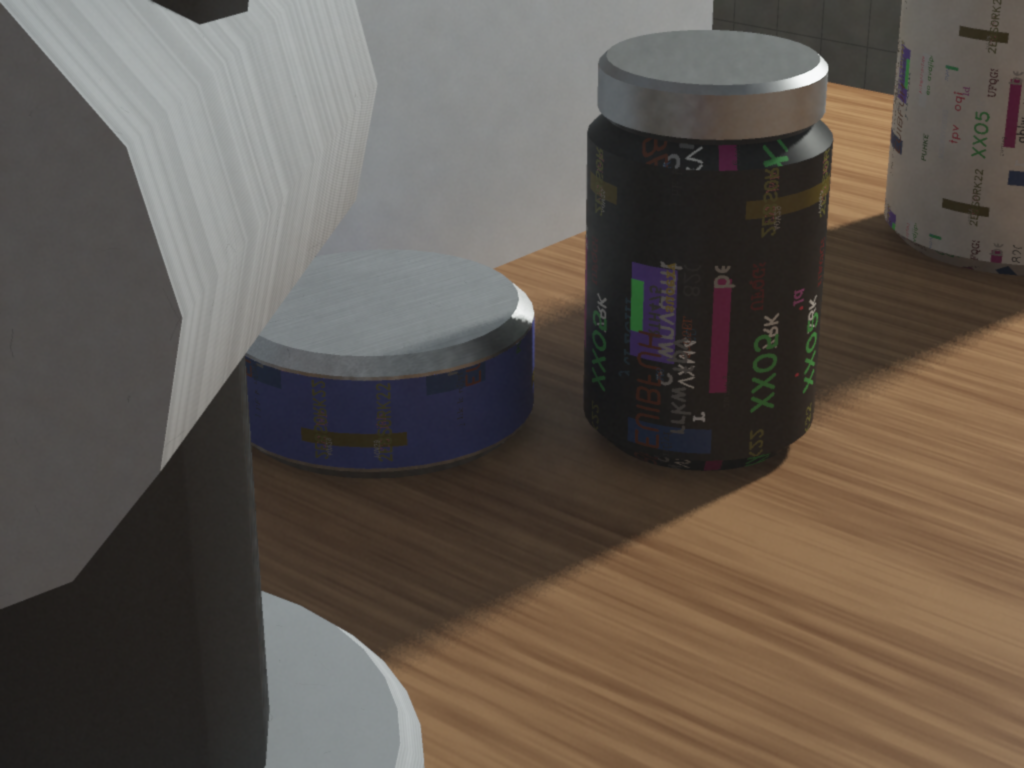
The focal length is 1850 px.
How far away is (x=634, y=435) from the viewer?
1.590 ft

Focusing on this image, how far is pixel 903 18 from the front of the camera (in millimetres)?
617

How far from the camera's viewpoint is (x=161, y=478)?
10.66 inches

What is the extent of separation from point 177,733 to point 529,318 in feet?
0.760

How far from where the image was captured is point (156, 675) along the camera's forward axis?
0.282 m

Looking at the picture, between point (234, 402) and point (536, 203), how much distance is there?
0.356m

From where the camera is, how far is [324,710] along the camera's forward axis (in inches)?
12.97

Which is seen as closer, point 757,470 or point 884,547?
point 884,547

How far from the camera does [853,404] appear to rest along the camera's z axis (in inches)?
20.68

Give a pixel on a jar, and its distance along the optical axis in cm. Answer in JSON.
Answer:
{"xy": [705, 246], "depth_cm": 45.6}

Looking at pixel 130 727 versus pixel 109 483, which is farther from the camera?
pixel 130 727

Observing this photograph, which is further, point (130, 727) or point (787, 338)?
point (787, 338)

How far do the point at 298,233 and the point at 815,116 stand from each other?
0.696 feet

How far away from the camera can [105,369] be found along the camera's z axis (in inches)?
8.92

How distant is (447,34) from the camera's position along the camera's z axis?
574 millimetres

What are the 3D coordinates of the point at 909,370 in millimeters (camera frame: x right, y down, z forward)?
(117, -4, 546)

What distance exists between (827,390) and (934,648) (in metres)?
0.136

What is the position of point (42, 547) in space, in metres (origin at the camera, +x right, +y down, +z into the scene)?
(-0.061, 0.021, 0.239)
